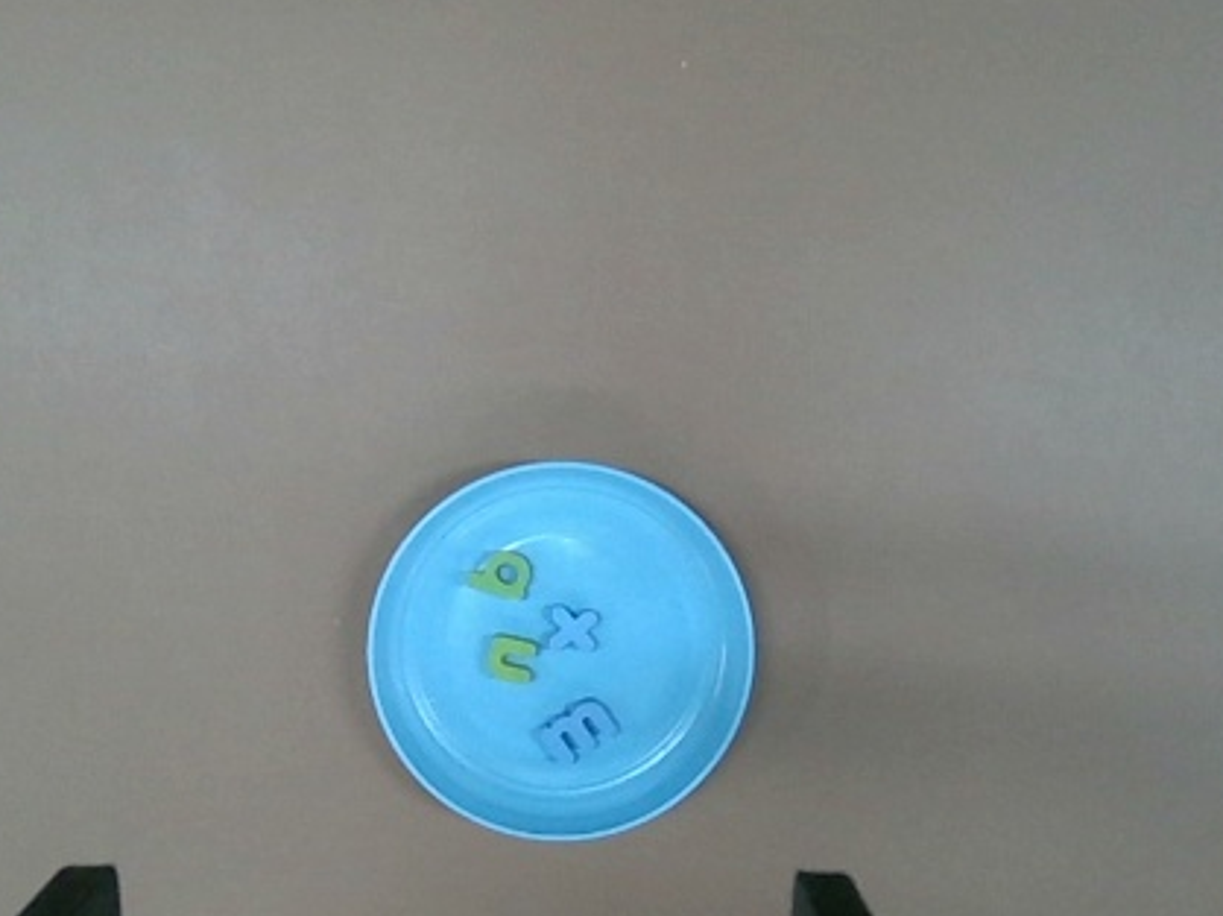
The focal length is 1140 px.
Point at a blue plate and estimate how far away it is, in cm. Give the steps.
Location: (560, 627)
Endpoints: (370, 651), (753, 651)
Size in the image = 753 - 370 = 383 px
True size ≈ 19.9 cm
Depth = focal length × true size / size in the image = 1140 × 19.9 / 383 = 59.2 cm
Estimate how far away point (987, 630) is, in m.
0.62
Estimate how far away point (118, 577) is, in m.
0.61
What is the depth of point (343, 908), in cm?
62.6
